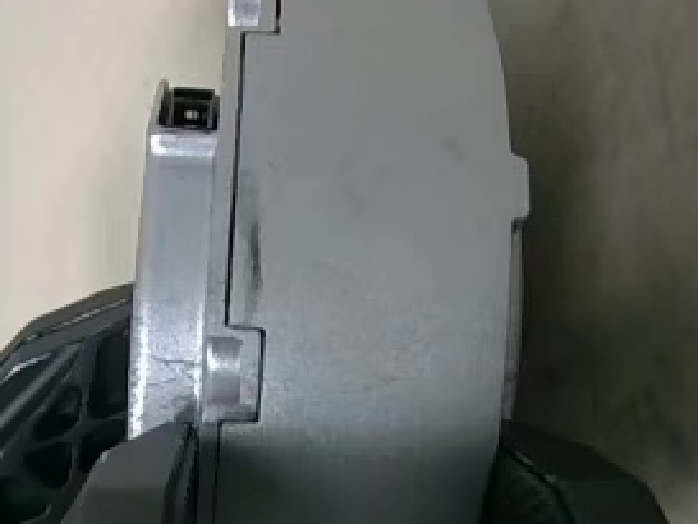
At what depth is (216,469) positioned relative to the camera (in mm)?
86

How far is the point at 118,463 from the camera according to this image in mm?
78

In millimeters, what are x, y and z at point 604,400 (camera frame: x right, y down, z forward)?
(31, 17, 126)

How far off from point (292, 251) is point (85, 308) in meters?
0.07

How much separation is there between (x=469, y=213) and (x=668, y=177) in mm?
39

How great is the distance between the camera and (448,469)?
3.45 inches

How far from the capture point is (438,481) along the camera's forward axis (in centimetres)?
8.8

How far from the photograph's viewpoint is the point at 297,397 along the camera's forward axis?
8.6 centimetres

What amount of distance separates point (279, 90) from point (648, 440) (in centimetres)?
6.0

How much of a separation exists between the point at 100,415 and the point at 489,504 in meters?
0.07

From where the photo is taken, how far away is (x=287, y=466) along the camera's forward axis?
8.7 cm

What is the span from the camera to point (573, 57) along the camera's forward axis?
13.4 centimetres

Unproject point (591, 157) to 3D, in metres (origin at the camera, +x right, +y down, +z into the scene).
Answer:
(0.029, -0.013, 0.131)

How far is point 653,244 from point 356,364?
4.9cm

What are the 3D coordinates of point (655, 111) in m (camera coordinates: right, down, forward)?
(0.034, -0.017, 0.122)

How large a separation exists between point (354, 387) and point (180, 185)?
1.04 inches

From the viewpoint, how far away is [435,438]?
87 millimetres

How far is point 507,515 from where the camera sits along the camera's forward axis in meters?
0.09
